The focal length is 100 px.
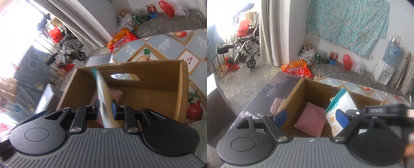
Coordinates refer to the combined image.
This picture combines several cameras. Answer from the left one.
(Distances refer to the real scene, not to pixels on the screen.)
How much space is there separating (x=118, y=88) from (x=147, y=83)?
0.100 meters

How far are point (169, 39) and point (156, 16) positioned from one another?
1240 mm

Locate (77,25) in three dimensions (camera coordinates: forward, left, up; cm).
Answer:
(116.6, 39.0, 77.0)

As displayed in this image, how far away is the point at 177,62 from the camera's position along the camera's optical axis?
13.2cm

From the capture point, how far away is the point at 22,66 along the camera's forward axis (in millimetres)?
1564

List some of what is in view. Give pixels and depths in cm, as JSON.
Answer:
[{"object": "fruit-patterned tablecloth", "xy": [161, 46], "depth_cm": 29.7}]

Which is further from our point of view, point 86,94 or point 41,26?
point 41,26

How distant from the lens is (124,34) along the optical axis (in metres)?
1.196

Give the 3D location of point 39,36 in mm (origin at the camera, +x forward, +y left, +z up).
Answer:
(1795, 1607, 1065)

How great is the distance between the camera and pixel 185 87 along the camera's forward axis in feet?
0.370

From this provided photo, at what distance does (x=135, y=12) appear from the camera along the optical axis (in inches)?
49.63

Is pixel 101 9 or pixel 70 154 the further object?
pixel 101 9

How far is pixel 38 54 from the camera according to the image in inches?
71.51

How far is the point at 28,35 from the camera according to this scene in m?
1.711

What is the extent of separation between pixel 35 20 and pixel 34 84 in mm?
1756

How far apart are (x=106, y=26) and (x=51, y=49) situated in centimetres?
152.1

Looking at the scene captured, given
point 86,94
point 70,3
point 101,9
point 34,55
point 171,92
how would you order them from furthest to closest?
1. point 34,55
2. point 101,9
3. point 70,3
4. point 86,94
5. point 171,92

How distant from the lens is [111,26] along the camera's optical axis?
130.7 cm
